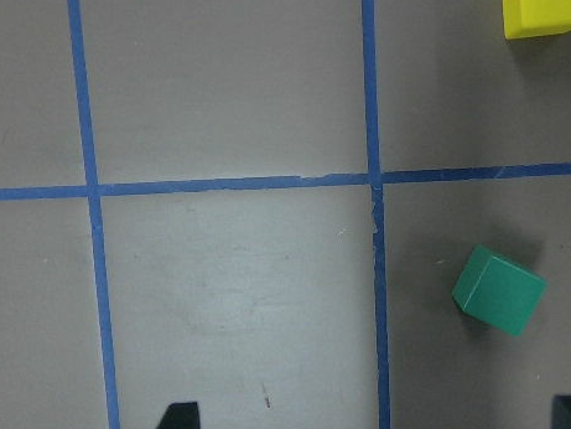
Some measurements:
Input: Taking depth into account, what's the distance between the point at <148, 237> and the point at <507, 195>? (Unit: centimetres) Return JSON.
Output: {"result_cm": 30.7}
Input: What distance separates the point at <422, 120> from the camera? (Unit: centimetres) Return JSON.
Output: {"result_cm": 46.8}
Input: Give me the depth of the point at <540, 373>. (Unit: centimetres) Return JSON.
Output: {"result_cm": 49.4}
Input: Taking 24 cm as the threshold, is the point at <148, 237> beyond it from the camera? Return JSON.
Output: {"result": true}
